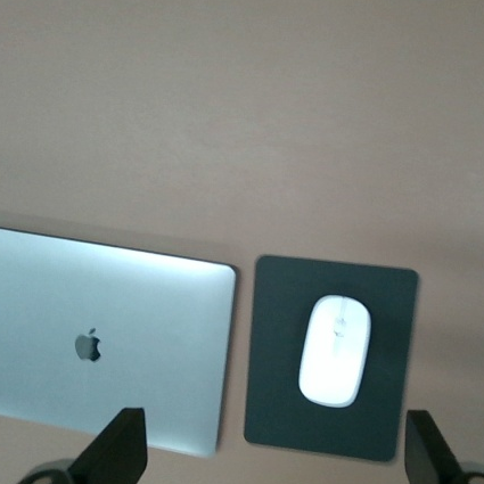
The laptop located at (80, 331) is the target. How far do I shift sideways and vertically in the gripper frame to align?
left: 22.6 cm and down: 3.4 cm

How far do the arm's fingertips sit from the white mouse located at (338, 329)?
about 27.0 cm

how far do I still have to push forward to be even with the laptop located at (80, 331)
about 29.9 cm

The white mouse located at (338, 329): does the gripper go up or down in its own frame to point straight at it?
down

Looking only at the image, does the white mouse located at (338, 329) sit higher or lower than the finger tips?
higher

